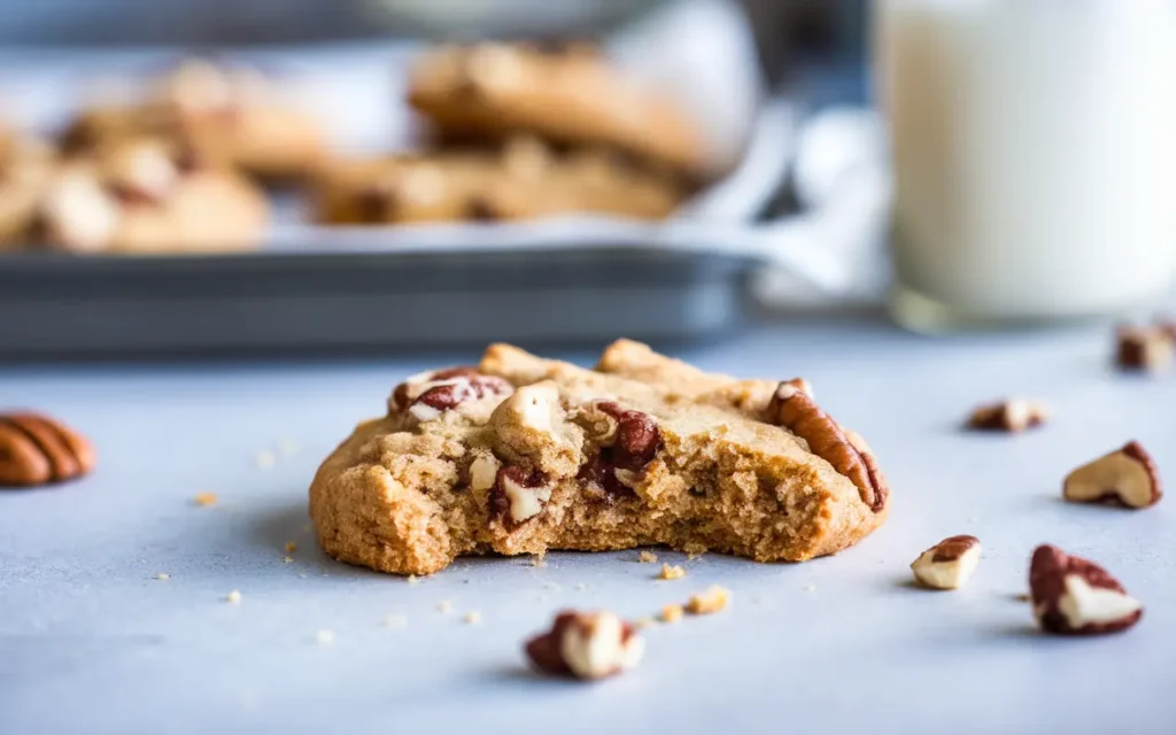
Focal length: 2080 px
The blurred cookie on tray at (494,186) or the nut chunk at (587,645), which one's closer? the nut chunk
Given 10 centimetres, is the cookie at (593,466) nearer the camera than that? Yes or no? no
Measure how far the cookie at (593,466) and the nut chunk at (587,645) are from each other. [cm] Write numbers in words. four centimetres
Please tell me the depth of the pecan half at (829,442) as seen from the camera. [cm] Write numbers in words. twenty-seven centimetres
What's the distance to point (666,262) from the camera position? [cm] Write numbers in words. thirty-six centimetres
